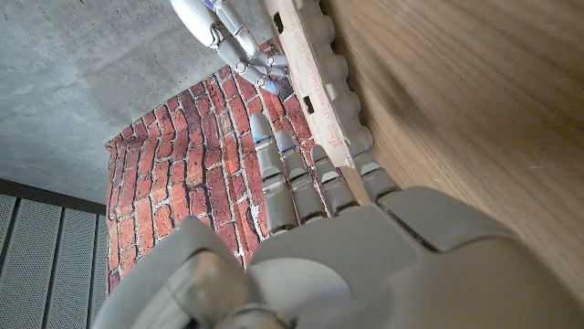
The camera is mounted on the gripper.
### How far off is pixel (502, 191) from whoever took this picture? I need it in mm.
129 mm

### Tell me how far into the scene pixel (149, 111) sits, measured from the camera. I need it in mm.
1011 mm

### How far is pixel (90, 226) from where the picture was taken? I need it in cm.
135.3 cm

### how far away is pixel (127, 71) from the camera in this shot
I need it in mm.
876 mm

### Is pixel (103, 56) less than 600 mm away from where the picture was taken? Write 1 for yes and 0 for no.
0

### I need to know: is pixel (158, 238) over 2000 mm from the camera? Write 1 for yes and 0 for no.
0

